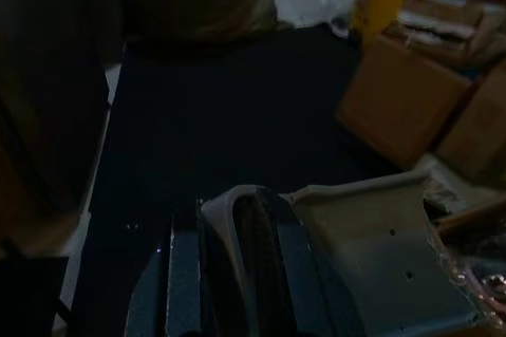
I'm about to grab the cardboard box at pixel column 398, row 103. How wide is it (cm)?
24.0
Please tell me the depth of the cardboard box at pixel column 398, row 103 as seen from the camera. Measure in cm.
96.1
